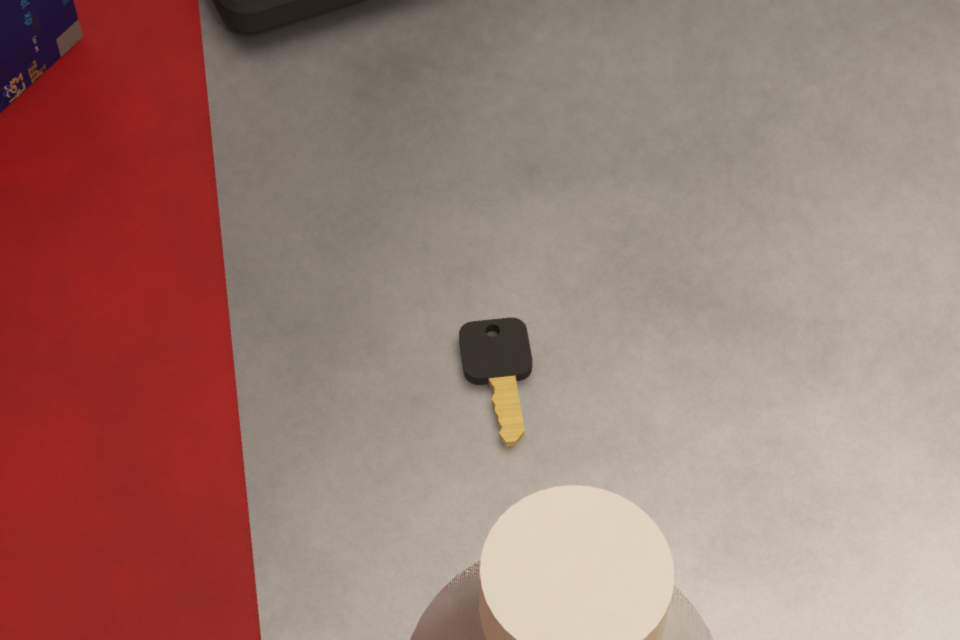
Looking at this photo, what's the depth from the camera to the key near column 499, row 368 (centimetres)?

46.2 centimeters.

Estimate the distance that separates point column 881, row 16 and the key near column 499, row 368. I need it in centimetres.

17.7 centimeters.

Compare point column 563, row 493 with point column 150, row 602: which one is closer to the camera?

Point column 563, row 493.

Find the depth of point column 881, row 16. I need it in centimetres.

54.1 centimeters.

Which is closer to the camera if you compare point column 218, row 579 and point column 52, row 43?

Point column 218, row 579.

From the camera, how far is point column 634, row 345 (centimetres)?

47.0 centimeters.

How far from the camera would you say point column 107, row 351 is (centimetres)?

46.9 centimeters.

